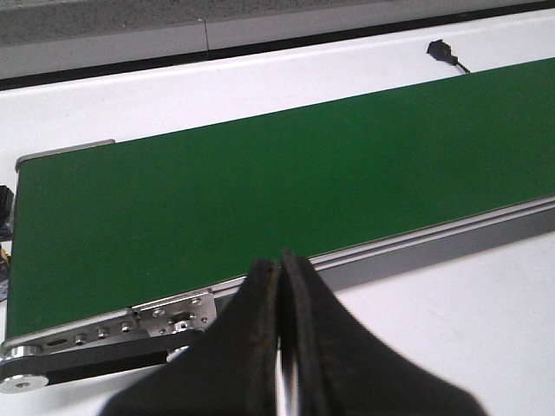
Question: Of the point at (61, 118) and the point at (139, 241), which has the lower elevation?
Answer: the point at (61, 118)

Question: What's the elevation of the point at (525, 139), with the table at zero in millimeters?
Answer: about 70 mm

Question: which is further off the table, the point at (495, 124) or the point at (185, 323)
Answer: the point at (495, 124)

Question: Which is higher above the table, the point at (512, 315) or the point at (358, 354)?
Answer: the point at (358, 354)

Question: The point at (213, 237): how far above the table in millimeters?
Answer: about 69 mm

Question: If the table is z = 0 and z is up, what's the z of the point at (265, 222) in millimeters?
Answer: about 69 mm

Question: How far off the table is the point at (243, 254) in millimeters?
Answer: about 69 mm

